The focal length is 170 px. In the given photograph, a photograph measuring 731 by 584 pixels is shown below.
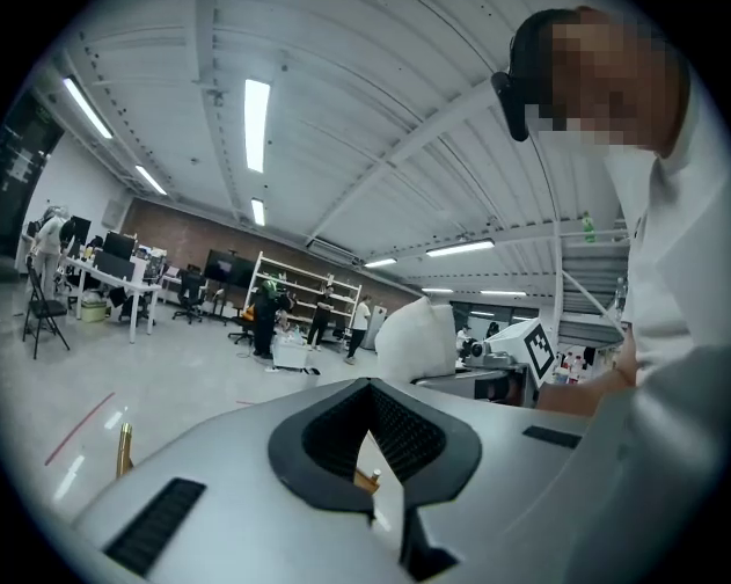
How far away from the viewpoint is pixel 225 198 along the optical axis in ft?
9.488

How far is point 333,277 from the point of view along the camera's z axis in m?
4.841

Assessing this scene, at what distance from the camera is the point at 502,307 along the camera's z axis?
13.862ft

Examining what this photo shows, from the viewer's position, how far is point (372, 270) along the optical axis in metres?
5.234

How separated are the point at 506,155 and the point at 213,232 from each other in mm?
5689

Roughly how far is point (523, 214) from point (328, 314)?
408.2cm

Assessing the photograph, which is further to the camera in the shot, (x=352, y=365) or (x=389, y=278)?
(x=389, y=278)

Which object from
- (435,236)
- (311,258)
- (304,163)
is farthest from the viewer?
(311,258)

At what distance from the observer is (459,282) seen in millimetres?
4589

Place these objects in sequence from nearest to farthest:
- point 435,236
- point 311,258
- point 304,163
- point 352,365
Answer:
1. point 304,163
2. point 435,236
3. point 352,365
4. point 311,258

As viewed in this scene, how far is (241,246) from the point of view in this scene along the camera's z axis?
153.01 inches

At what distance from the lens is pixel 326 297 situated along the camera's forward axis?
412.3 cm

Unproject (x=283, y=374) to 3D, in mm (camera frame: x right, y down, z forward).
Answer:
(-1172, 1182, 2234)

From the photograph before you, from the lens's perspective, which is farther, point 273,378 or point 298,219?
point 298,219

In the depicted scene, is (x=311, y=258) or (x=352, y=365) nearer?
(x=352, y=365)

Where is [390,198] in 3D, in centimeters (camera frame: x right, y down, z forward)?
(36.3, -133.4, 232.3)

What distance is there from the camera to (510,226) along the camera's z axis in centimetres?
202.3

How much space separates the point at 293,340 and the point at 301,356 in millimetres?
331

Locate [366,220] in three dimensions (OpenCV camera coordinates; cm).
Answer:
(2.1, -129.7, 305.7)

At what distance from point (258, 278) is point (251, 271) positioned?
0.831ft

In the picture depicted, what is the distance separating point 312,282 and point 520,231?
4.603 m

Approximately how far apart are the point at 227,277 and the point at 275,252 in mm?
1368

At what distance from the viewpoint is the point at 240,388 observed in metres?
1.548
